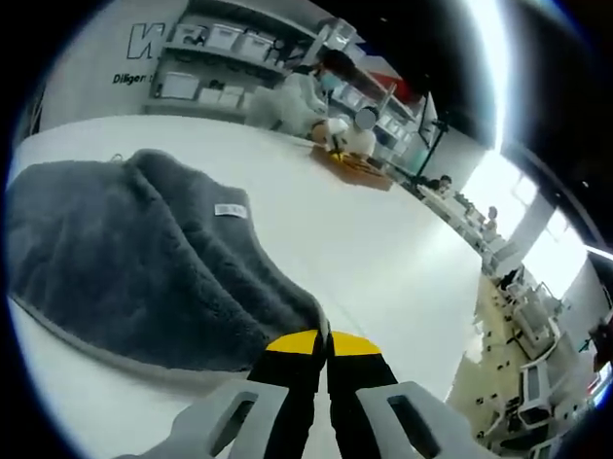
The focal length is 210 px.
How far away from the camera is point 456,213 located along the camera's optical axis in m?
2.24

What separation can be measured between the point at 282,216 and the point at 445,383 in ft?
1.23

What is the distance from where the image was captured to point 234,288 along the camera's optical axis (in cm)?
16.8

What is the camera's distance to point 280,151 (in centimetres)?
72.6

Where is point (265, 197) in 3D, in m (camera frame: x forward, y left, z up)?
(0.384, 0.079, 0.060)

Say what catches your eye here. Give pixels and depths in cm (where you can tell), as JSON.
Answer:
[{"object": "towel", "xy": [141, 258]}, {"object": "small white label", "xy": [231, 210], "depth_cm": 27.2}, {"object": "table", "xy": [384, 258], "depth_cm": 38.3}]

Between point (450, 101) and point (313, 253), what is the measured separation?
17.202 feet

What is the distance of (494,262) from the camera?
212.1cm

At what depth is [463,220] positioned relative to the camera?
7.086 feet

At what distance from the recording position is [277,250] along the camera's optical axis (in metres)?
0.28

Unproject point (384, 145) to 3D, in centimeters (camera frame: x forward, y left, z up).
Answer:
(379.8, -160.0, 176.8)

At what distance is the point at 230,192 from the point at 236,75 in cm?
255.9

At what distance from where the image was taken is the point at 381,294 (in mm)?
289

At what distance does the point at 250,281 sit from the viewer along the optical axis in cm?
17.3

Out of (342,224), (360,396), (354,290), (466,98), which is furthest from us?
(466,98)

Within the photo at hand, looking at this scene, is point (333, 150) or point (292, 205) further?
point (333, 150)

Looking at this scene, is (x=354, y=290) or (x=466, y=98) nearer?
(x=354, y=290)

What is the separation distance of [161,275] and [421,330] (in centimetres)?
34.0
